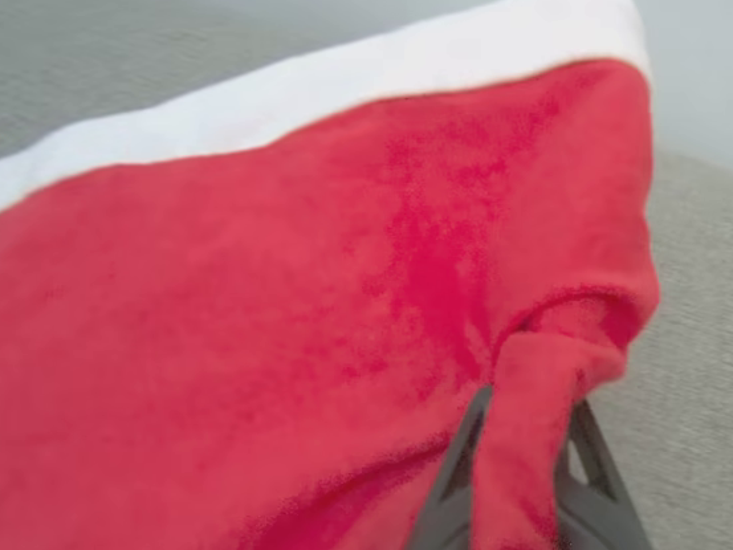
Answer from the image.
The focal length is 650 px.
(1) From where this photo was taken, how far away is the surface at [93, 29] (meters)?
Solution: 0.309 meters
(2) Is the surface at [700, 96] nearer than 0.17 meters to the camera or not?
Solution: no
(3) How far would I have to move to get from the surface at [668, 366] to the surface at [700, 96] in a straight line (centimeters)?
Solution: 27.1 centimeters
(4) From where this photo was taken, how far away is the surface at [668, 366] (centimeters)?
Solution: 17.5 centimeters
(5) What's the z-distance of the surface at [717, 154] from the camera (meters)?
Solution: 0.393 meters
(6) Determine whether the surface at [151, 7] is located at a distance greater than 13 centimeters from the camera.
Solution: yes
